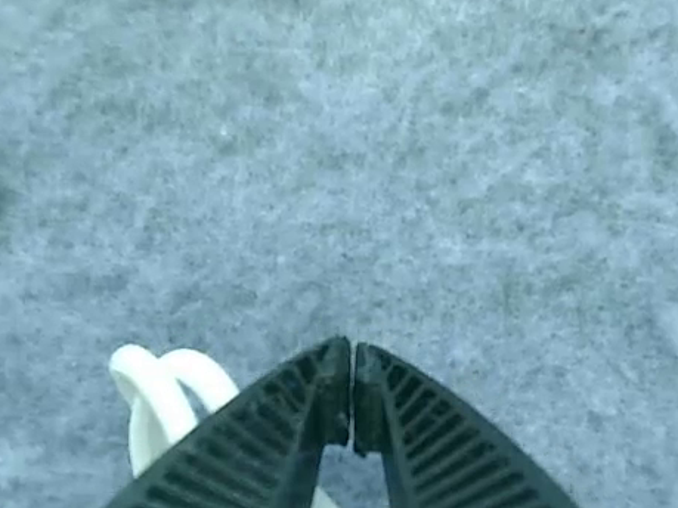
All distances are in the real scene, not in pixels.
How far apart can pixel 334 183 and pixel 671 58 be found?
3.08 inches

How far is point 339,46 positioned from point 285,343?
2.65 inches

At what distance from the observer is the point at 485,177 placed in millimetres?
141

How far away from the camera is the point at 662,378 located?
0.130 metres

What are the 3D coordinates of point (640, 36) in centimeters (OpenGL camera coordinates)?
(6.6, 4.8, -14.0)

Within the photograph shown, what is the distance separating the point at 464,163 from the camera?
14.2 cm

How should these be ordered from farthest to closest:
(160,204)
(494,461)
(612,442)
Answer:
(160,204) → (612,442) → (494,461)

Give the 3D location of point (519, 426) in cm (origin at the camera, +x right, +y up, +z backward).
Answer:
(3.6, -3.5, -13.4)

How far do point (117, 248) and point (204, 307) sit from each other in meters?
0.024

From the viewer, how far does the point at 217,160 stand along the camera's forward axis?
151 millimetres

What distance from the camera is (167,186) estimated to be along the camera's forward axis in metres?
0.152

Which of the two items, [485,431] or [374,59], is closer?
[485,431]

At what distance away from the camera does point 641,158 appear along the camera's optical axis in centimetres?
13.7

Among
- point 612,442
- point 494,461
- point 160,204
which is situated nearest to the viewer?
point 494,461

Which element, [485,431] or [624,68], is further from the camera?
[624,68]

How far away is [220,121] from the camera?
15.3cm

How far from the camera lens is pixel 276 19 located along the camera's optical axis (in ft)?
0.505

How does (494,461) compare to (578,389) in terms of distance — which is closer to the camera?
(494,461)

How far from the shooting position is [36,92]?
0.161m

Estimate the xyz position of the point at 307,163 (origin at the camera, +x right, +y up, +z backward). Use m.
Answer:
(-0.007, 0.020, -0.148)

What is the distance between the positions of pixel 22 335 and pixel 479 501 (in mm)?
108
